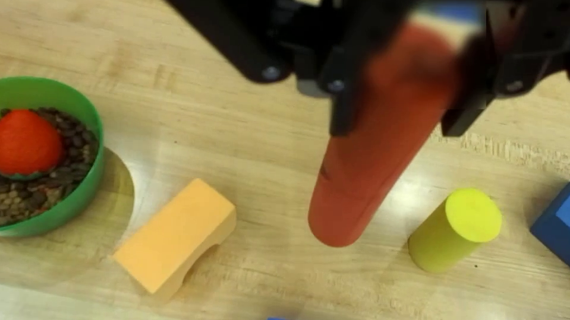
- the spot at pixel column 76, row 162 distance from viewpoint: 35.5 cm.
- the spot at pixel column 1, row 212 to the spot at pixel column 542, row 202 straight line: 46.1 cm.
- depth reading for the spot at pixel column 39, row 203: 33.6 cm.
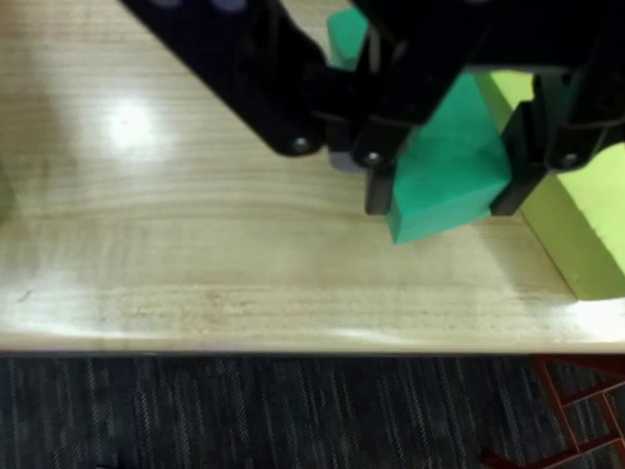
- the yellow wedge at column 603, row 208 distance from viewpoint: 20.2 cm.
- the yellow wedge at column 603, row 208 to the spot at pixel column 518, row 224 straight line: 4.5 cm.
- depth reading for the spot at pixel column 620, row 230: 20.1 cm.
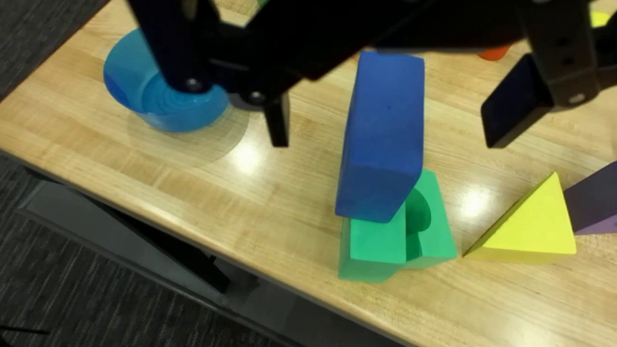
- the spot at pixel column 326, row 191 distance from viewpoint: 39.9 cm.
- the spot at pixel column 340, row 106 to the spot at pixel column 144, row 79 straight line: 24.5 cm.
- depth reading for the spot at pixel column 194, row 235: 37.1 cm.
